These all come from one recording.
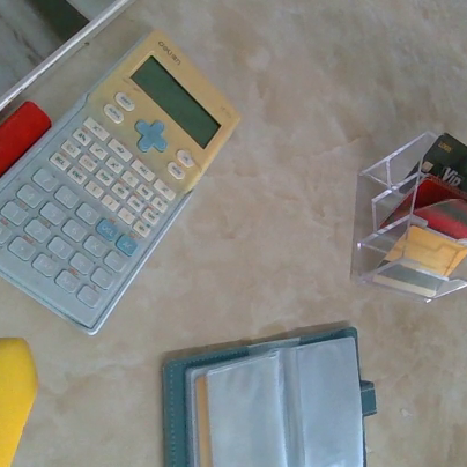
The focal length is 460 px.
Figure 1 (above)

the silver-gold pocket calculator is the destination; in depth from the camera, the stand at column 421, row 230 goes closer
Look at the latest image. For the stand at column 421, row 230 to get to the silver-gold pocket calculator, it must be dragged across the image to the left.
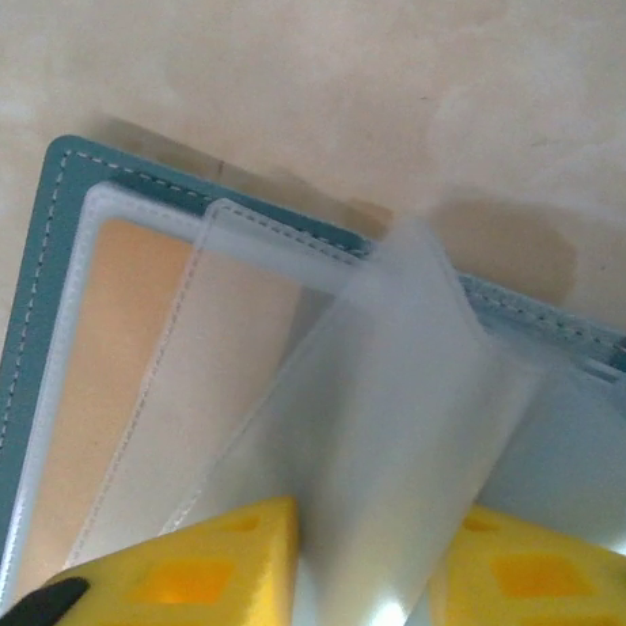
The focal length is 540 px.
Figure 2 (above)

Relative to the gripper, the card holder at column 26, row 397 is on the left.
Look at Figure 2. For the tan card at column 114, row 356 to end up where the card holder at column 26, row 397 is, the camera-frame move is 2cm left, 1cm down and 0cm forward.
